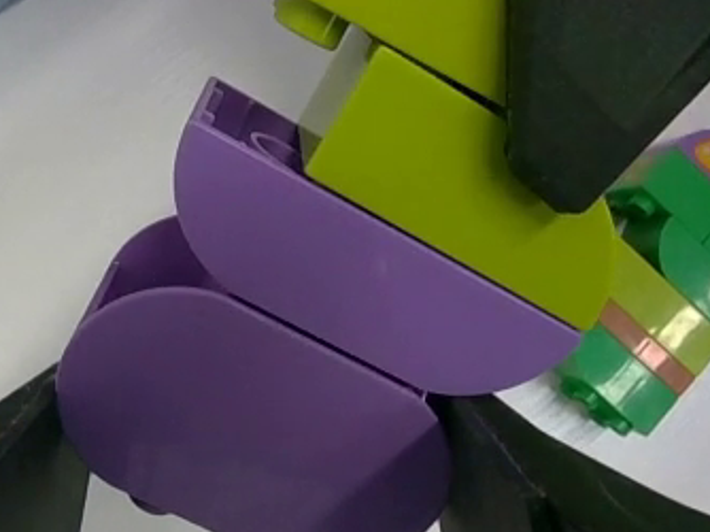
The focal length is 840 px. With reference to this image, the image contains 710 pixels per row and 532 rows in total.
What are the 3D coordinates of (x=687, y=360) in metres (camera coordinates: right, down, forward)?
(0.121, 0.035, 0.312)

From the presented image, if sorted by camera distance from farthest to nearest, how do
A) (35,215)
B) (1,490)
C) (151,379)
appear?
(35,215) > (151,379) > (1,490)

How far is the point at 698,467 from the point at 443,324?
0.271 m

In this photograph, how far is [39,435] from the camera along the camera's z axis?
0.368 ft

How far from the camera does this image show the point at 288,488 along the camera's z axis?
0.127 meters

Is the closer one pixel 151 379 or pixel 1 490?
pixel 1 490

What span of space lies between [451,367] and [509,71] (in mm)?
43

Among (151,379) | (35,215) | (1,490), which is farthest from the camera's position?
(35,215)

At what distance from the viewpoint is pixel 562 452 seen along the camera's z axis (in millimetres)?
102

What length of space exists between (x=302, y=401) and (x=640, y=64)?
63 mm

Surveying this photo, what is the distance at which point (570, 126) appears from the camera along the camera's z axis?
103 mm

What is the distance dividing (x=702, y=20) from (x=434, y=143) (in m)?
0.034

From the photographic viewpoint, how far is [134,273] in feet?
0.450

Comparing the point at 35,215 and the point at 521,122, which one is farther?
the point at 35,215

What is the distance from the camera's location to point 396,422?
123 millimetres

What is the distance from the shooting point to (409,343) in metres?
0.118

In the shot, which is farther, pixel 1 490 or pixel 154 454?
pixel 154 454

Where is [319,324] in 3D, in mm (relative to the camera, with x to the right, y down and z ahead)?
(-5, 8, 117)

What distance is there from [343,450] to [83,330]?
4.2 centimetres

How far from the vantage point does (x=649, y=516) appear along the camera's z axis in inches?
3.20

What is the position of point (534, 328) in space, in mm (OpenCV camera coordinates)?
(25, 9, 118)

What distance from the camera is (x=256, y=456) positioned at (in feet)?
0.408

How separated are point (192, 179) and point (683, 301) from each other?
249mm
